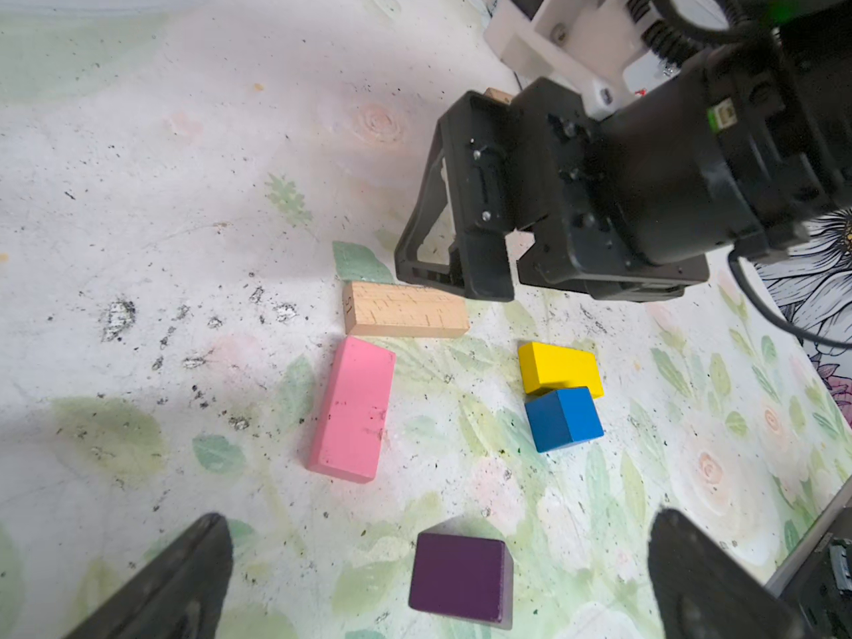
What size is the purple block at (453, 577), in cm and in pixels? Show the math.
Physical size ≈ 4.5 cm
Edges: (413, 571), (512, 586)
Apparent size = √((512 - 413)² + (586 - 571)²) = 100 px
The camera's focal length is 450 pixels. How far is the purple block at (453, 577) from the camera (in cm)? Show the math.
Distance from the camera = focal length · physical size / apparent size = 450 · 4.5 / 100 = 20.2 cm
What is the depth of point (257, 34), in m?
0.313
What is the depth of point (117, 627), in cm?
6.4
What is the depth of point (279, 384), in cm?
21.3
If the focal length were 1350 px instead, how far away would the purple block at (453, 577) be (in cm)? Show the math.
Distance from the camera = focal length · physical size / apparent size = 1350 · 4.5 / 100 = 60.8 cm
